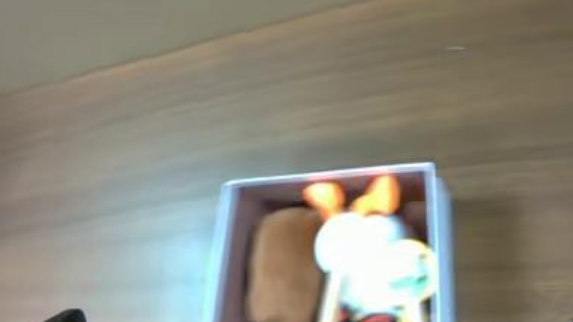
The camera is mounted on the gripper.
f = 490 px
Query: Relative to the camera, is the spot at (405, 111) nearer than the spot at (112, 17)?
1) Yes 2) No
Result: 1
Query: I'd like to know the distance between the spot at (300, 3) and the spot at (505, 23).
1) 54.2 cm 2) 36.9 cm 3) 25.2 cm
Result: 3
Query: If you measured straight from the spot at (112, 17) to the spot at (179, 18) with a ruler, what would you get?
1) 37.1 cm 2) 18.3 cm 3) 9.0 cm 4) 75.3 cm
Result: 3
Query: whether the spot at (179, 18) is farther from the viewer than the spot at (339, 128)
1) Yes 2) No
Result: 1
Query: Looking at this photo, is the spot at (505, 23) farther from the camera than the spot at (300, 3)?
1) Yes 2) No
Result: 2
